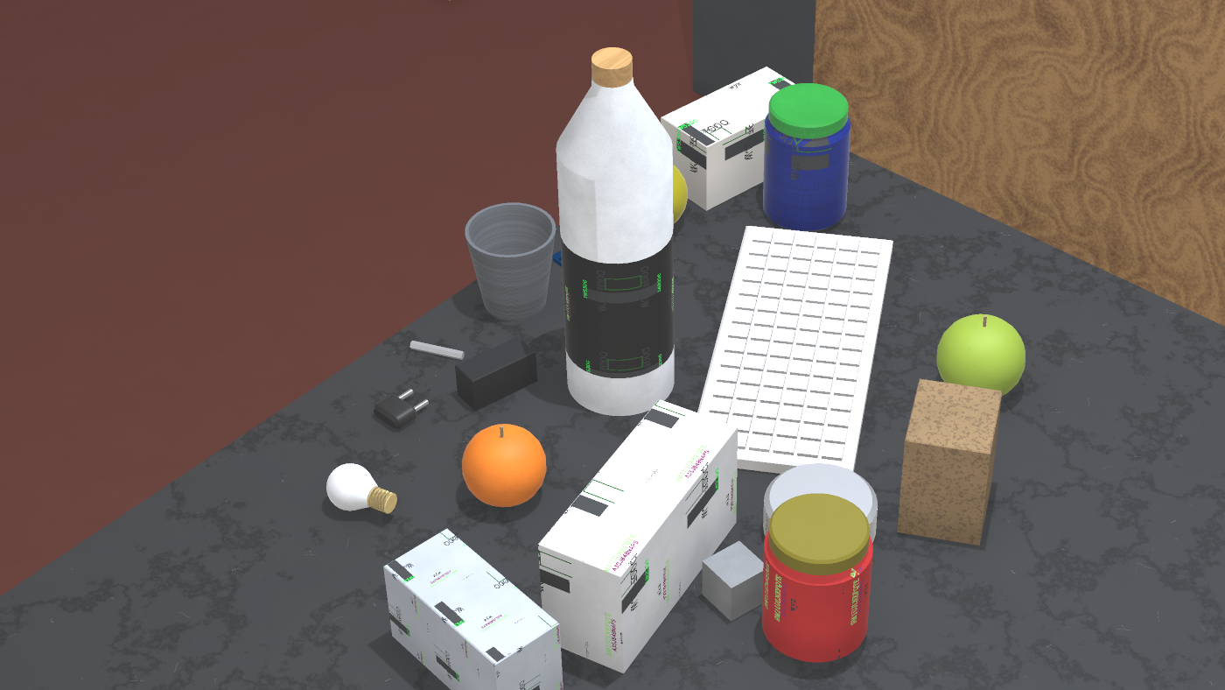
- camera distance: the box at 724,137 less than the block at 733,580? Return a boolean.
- False
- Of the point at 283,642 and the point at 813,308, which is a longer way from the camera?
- The point at 813,308.
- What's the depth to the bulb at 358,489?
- Roughly 1.69 metres.
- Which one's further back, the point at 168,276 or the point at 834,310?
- The point at 168,276.
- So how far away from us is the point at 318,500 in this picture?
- Roughly 1.72 metres.
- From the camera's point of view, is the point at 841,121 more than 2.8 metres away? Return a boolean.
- False
